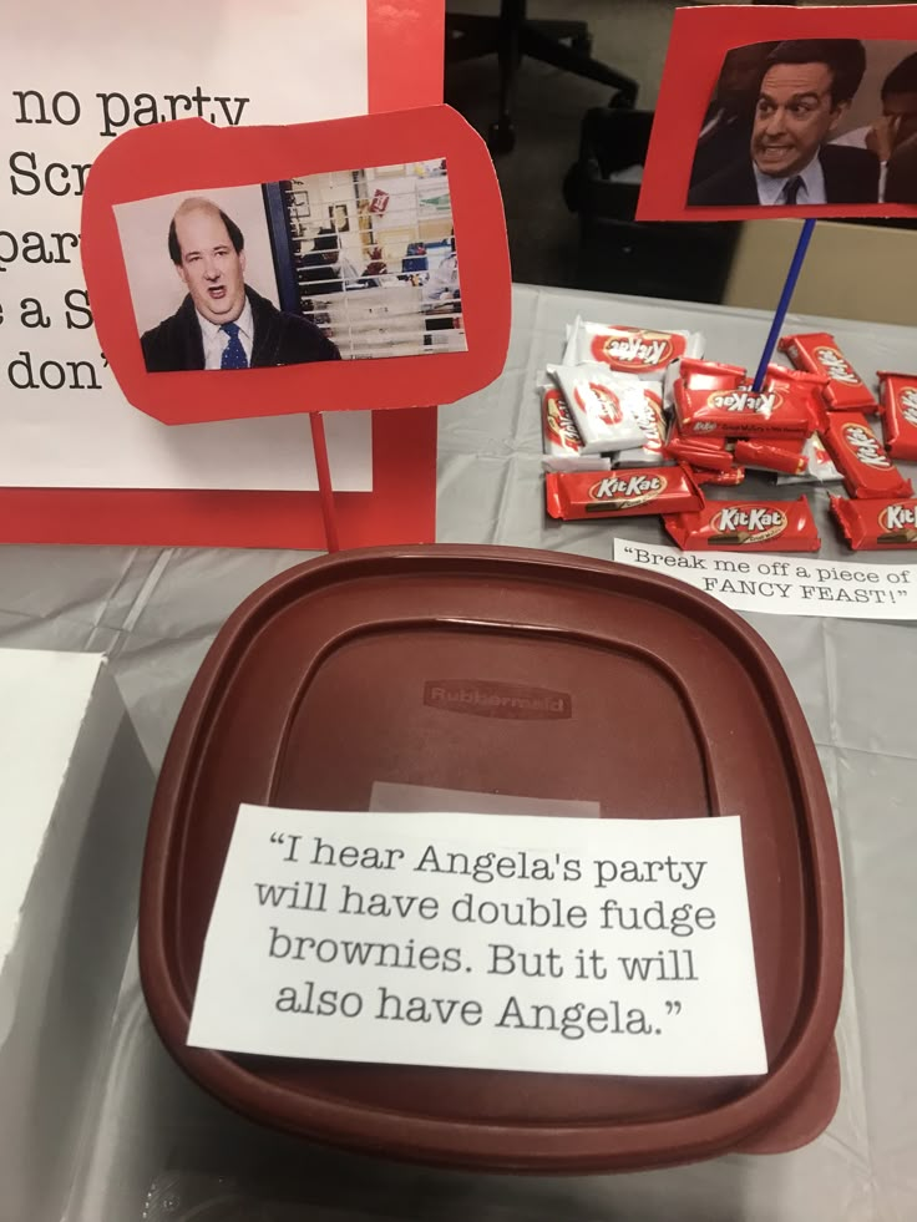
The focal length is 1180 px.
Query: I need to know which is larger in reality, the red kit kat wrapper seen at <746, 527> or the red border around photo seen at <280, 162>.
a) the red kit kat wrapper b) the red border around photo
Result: b
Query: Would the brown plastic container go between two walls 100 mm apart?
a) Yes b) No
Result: b
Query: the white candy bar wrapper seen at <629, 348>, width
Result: 25 mm.
